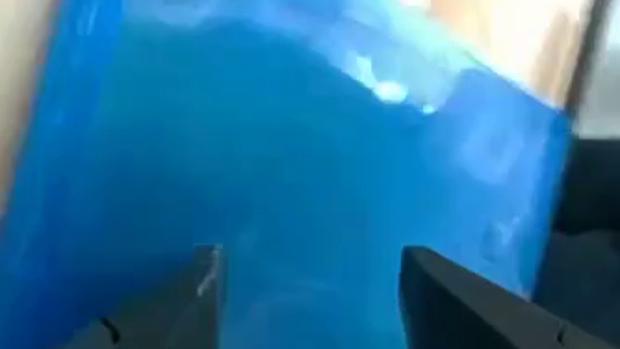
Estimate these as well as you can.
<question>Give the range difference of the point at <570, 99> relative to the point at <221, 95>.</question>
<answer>0.125m.</answer>
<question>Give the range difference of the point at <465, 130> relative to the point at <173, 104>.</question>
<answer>0.076m.</answer>
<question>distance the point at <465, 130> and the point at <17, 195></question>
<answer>0.135m.</answer>
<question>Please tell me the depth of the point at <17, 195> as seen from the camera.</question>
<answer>0.095m.</answer>
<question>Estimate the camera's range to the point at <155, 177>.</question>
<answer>0.114m.</answer>
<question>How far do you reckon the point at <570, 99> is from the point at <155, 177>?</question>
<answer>0.190m.</answer>
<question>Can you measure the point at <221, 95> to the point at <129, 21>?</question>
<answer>0.025m.</answer>
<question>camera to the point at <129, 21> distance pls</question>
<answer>0.103m.</answer>
